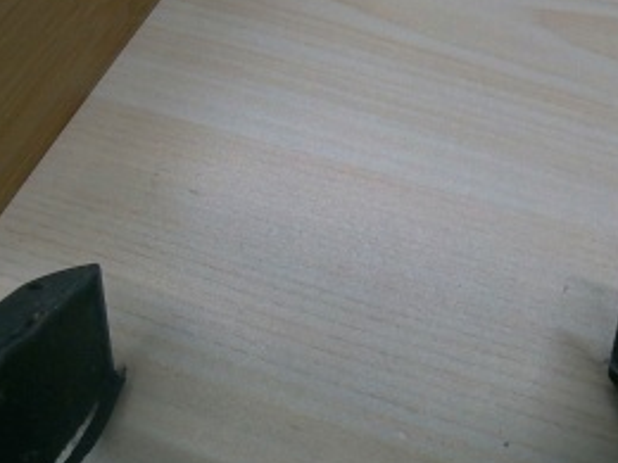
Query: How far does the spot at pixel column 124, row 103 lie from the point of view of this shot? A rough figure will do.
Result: 128 mm.
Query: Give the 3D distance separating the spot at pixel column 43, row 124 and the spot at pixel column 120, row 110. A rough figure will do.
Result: 18 mm.
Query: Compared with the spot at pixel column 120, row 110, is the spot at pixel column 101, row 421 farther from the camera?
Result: No.
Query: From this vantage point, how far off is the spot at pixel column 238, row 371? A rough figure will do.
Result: 96 mm.
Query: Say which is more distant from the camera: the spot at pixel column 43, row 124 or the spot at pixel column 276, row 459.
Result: The spot at pixel column 43, row 124.
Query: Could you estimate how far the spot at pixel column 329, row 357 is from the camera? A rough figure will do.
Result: 97 mm.
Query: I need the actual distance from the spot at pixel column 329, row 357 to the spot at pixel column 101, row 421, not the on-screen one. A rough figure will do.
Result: 42 mm.
